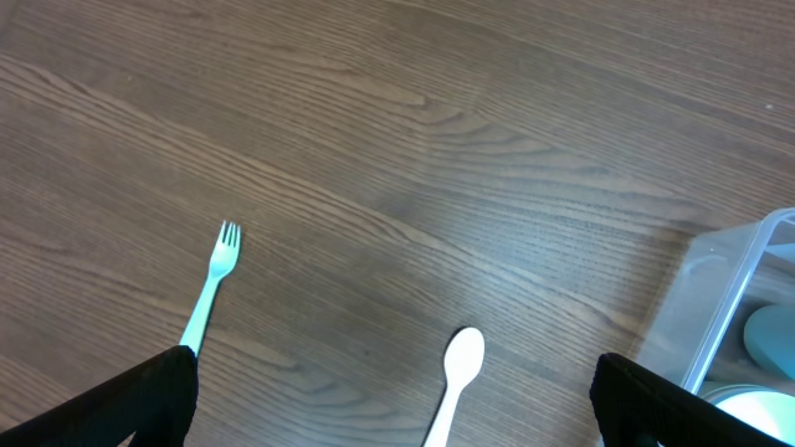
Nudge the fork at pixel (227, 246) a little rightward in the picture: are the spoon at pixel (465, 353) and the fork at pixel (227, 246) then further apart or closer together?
closer together
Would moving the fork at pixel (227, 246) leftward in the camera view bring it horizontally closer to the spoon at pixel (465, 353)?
no
